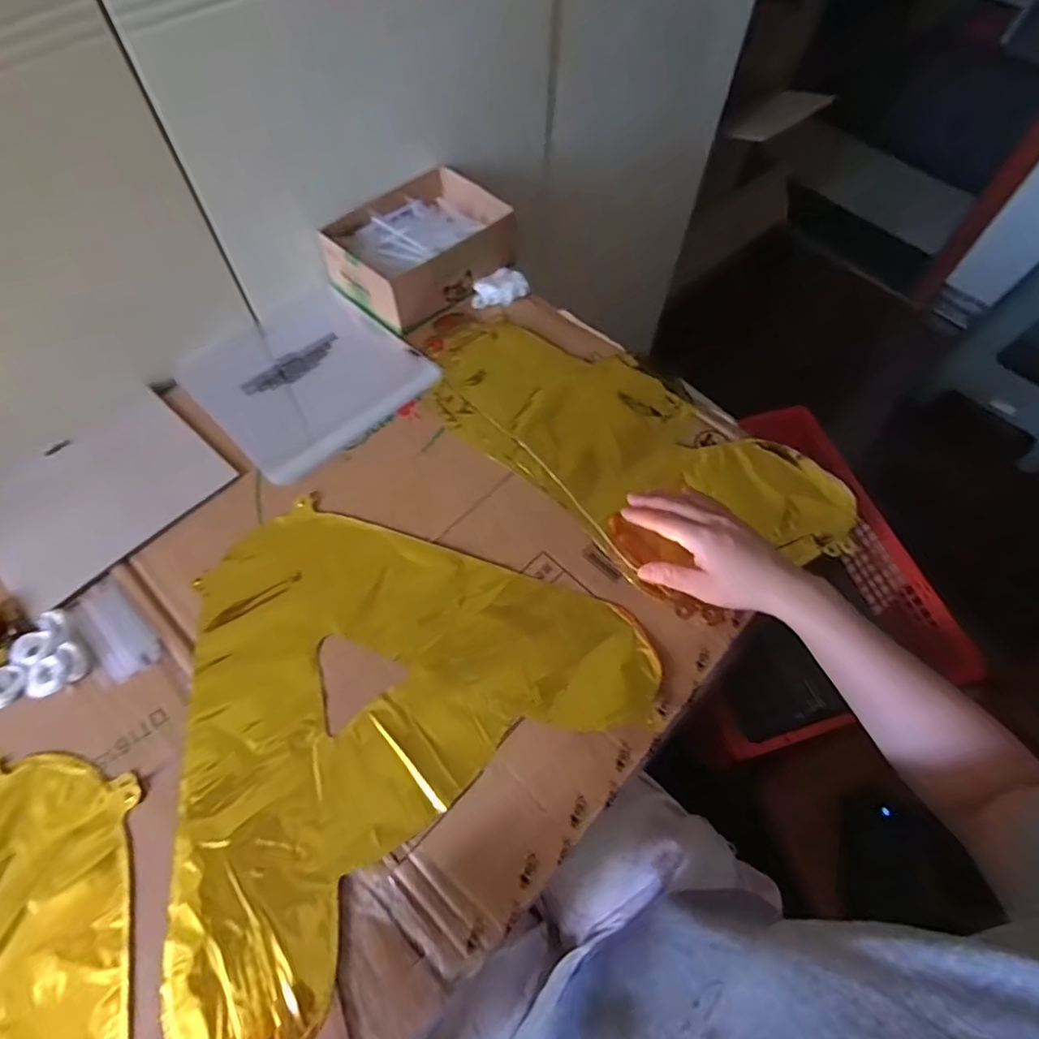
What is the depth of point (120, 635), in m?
0.462
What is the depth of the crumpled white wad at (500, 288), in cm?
65.8
